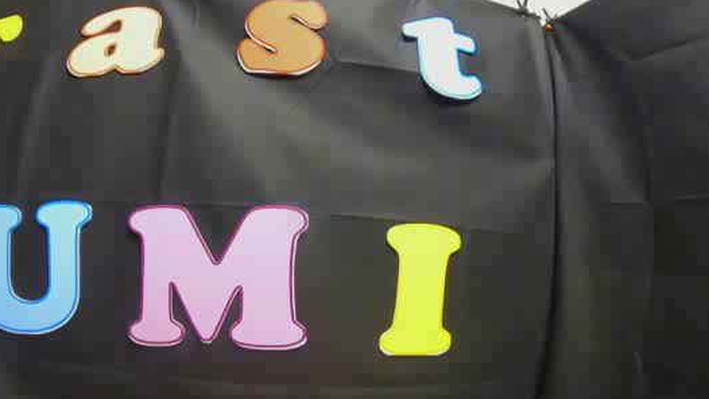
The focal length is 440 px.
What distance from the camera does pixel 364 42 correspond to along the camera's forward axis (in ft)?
3.23

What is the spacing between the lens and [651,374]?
2.165 ft

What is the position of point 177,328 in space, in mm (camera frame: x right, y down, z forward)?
(-345, 277, 772)

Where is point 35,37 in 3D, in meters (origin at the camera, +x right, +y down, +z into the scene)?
(-0.774, -0.534, 0.837)

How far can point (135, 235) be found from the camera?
2.612 feet

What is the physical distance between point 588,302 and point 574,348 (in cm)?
12.2

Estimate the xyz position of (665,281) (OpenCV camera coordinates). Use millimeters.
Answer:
(613, 143, 698)

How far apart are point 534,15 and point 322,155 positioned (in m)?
0.83

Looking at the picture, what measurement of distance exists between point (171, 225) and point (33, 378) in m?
0.50

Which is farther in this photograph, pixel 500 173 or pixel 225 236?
pixel 500 173

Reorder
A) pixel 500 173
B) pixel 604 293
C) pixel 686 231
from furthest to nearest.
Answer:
pixel 500 173
pixel 604 293
pixel 686 231

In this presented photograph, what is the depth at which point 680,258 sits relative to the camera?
677 millimetres

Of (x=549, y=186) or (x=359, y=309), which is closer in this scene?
(x=359, y=309)

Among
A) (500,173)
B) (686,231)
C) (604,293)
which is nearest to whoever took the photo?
(686,231)

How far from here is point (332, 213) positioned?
88.2 cm

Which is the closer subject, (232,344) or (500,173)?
(232,344)

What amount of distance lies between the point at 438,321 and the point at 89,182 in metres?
0.80

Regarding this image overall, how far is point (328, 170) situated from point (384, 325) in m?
0.38

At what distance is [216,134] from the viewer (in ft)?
2.84

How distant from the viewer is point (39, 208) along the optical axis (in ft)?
2.51

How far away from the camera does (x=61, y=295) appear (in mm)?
738

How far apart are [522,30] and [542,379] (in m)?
1.05

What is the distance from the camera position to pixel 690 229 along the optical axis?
664 mm
